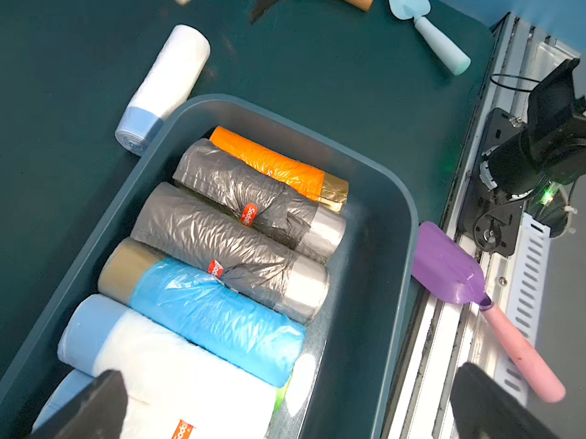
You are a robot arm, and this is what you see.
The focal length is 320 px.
**Question:** If a text caption were centered exactly between the grey roll seen at (283, 215) and the white roll seen at (177, 378), on which side of the caption would the grey roll seen at (283, 215) be: left or right?
**Answer:** Right.

**Question:** Two claims: the white roll seen at (177, 378) is to the left of the grey roll seen at (283, 215), or the white roll seen at (177, 378) is to the right of the grey roll seen at (283, 215), from the camera's view. Which direction appears in the true claim: right or left?
**Answer:** Left.

